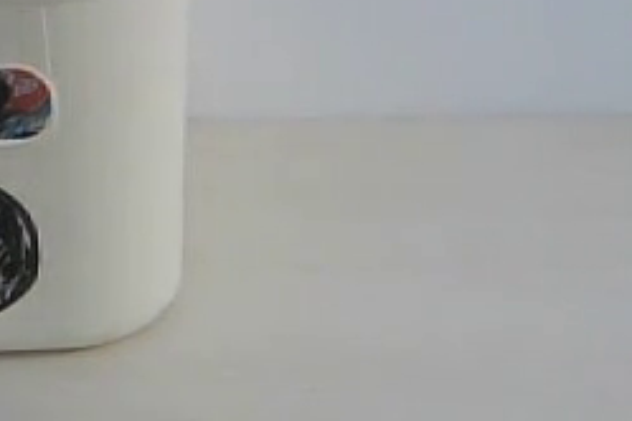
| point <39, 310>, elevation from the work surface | 23 millimetres |
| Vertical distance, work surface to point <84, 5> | 141 millimetres |
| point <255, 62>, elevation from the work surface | 31 millimetres |
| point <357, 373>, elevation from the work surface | 0 millimetres |
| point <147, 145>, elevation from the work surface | 85 millimetres |
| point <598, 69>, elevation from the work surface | 27 millimetres |
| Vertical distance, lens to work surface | 270 millimetres |
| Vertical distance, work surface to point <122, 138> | 91 millimetres |
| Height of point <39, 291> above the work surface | 32 millimetres |
